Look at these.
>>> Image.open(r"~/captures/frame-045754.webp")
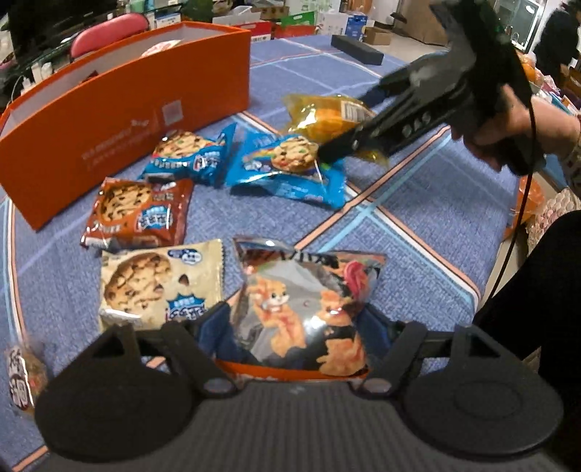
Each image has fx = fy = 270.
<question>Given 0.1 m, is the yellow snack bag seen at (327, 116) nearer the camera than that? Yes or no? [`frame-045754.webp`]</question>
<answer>no</answer>
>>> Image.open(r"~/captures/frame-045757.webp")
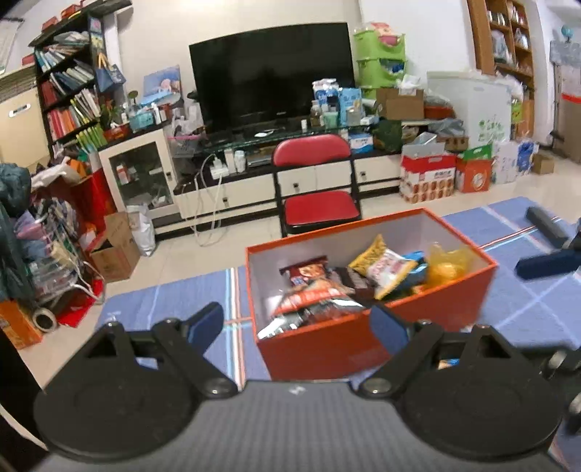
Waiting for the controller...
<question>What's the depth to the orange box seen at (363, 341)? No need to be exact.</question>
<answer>0.26 m</answer>
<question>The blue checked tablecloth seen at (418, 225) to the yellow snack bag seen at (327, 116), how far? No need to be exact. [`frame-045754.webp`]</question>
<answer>0.13 m</answer>
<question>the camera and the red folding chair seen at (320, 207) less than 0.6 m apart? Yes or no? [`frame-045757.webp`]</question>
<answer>no</answer>
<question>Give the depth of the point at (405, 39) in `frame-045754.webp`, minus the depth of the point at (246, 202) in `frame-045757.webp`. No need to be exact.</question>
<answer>1.25 m</answer>
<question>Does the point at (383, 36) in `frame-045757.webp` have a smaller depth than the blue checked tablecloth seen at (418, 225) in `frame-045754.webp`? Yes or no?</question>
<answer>no</answer>
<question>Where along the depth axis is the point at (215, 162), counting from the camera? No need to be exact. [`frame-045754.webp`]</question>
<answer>0.21 m</answer>
